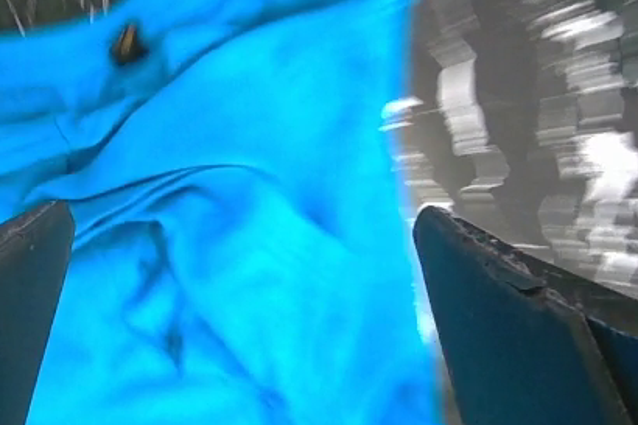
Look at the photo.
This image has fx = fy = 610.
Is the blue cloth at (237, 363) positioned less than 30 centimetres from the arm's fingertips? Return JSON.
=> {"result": true}
